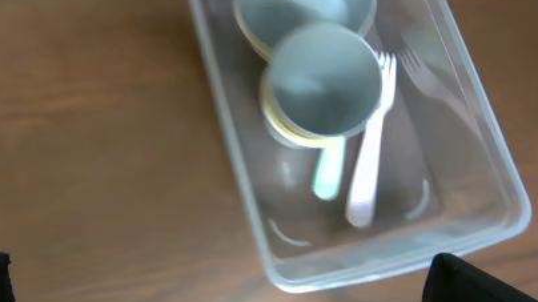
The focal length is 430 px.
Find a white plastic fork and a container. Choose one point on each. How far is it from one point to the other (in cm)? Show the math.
White plastic fork: pixel (364, 181), depth: about 39.0 cm
Container: pixel (453, 198), depth: about 38.7 cm
Difference across the image: about 8.2 cm
Depth difference = 39.0 - 38.7 = 0.3 cm
Total distance = sqrt(difference across the image^2 + depth difference^2) = sqrt(8.2^2 + 0.3^2) = 8.2 cm
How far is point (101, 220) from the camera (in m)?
0.399
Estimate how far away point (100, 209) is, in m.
0.401
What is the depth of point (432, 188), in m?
0.390
